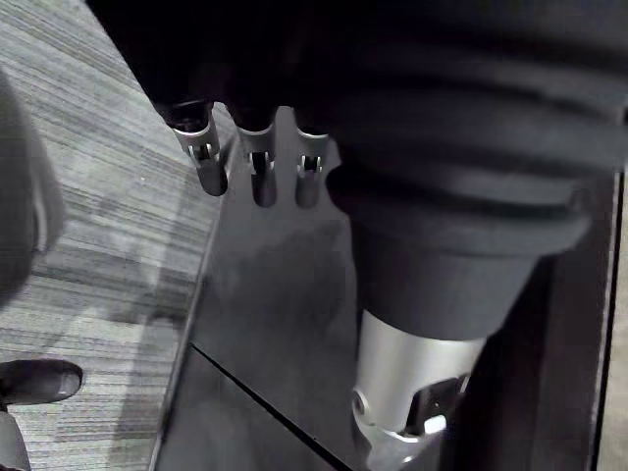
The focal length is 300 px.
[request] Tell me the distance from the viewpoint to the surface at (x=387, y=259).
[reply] 7 centimeters
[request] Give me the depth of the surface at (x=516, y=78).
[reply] 4 centimeters
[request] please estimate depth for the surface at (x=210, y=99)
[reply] 6 centimeters
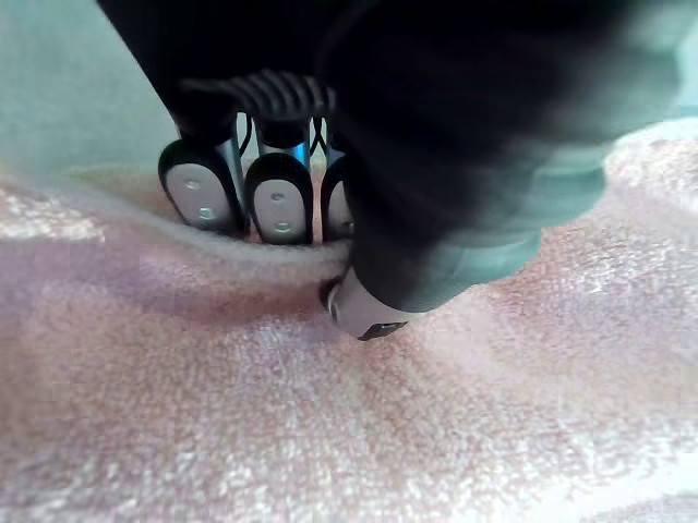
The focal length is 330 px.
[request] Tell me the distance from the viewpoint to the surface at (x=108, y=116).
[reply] 16 centimeters
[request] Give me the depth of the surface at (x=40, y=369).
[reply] 11 centimeters
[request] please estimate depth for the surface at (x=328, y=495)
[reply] 10 centimeters
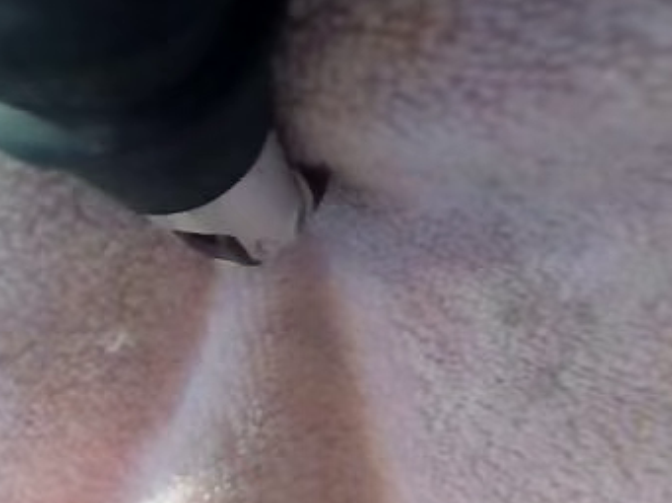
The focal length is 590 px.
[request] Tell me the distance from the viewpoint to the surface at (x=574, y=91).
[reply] 9 centimeters
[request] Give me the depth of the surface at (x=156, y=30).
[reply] 6 centimeters
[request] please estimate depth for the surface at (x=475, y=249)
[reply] 11 centimeters
